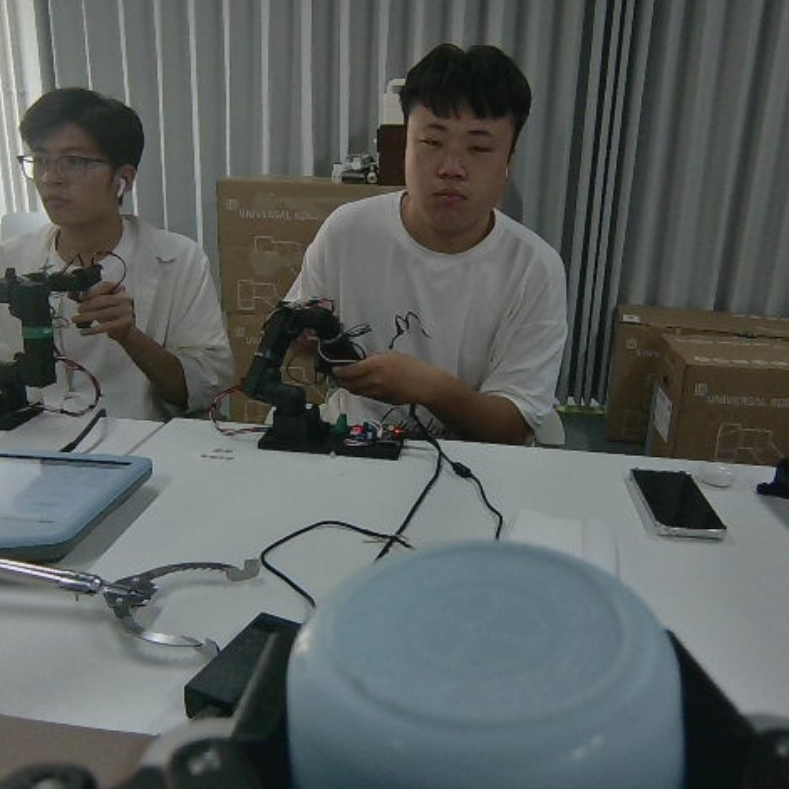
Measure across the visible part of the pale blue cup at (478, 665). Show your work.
Real size ≈ 5.9 cm
Opposite edges: (290, 665), (677, 665)
Apparent size = 677 − 290 = 387 px
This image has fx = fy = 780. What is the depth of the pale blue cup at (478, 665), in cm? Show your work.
Distance = focal length × real size ÷ apparent size = 780 × 5.9 ÷ 387 = 11.9 cm
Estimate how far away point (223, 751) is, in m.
0.111
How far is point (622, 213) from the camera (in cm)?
313.8
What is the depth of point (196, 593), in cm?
74.8
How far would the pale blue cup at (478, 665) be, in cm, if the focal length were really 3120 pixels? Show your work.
Distance = focal length × real size ÷ apparent size = 3120 × 5.9 ÷ 387 = 47.6 cm
